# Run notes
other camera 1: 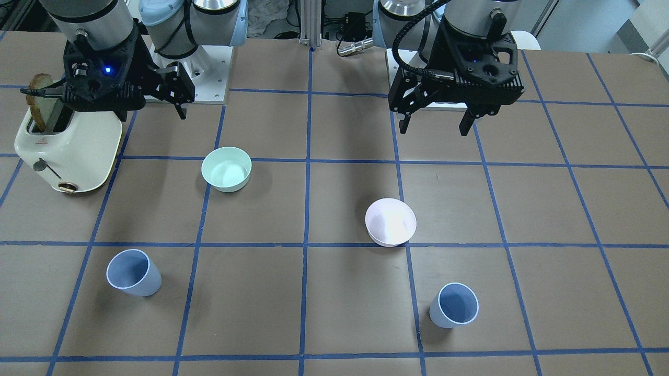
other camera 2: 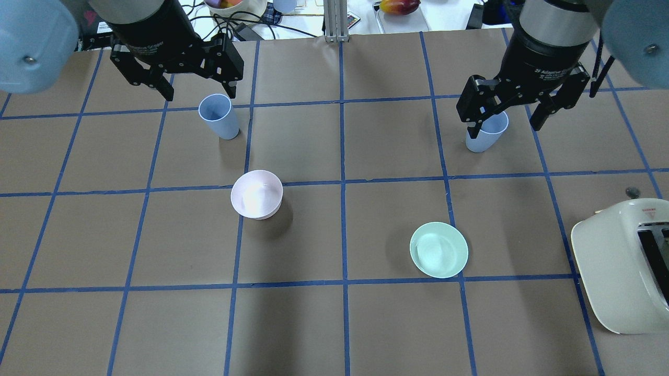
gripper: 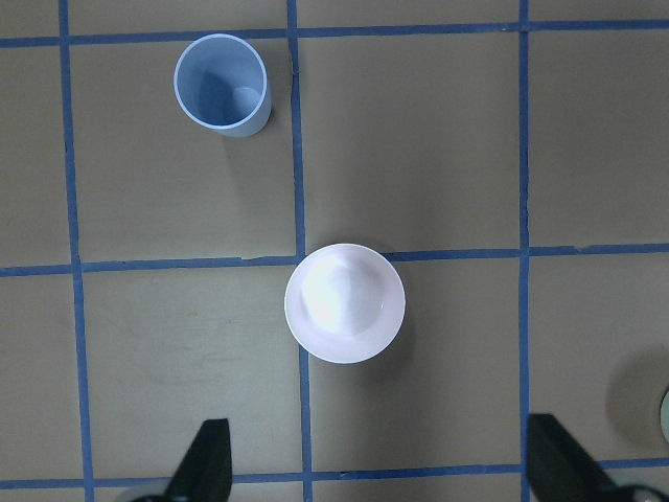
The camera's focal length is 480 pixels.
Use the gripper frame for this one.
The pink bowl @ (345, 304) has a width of 121 mm.
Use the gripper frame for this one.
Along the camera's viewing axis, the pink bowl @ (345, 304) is 517 mm out.
